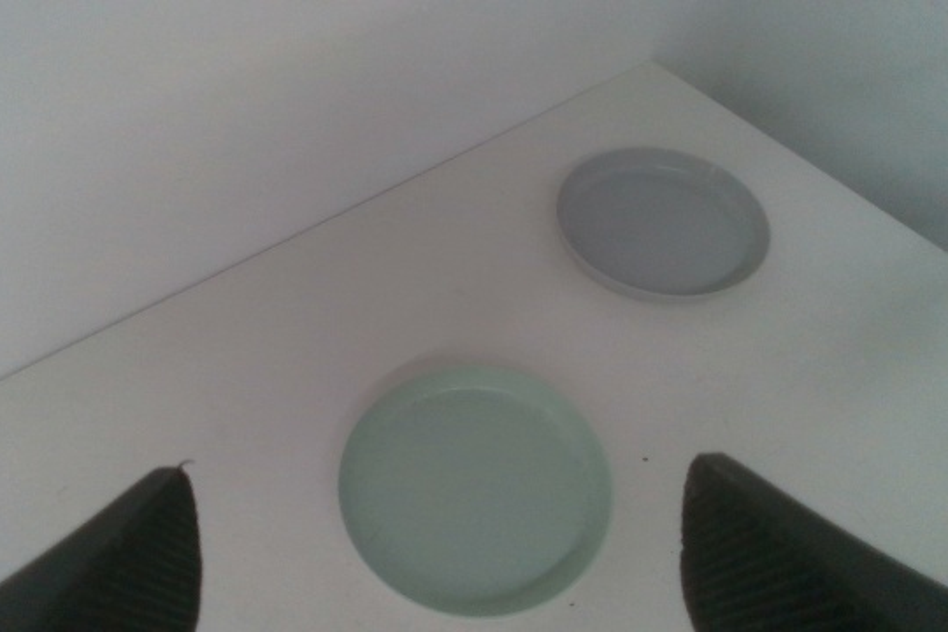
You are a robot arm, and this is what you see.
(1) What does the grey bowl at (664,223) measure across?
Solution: 18.9cm.
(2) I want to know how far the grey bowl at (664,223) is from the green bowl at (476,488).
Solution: 32.6cm.
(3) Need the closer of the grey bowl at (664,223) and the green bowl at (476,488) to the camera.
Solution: The green bowl.
